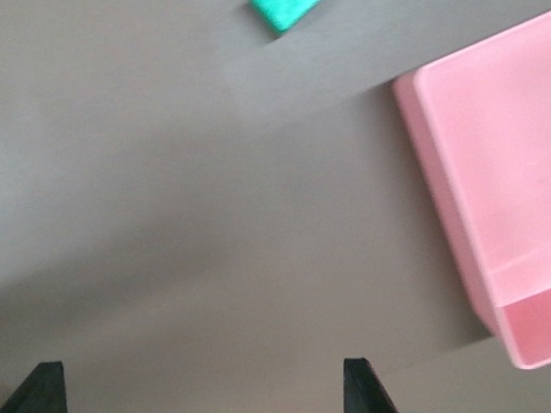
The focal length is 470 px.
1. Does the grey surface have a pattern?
No, it's plain
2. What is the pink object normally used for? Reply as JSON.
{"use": "holding or storing things"}
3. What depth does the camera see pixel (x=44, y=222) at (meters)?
About 0.527 meters from the camera.
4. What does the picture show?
A pink container and part of a green object lie on a plain grey surface, with two dark gripper tips at the bottom edge.
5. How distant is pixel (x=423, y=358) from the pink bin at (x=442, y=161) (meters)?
Roughly 0.272 meters in a straight line.
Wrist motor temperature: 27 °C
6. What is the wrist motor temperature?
The wrist motor temperature is 27 °C.
